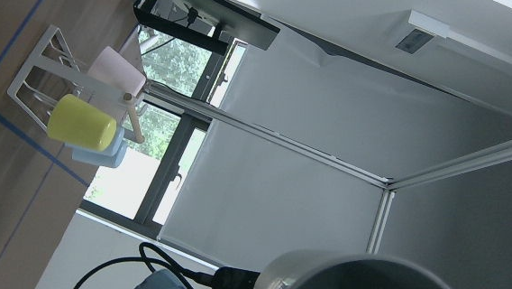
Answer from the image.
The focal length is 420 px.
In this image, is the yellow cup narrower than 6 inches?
yep
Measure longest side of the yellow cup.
roughly 3.8 inches
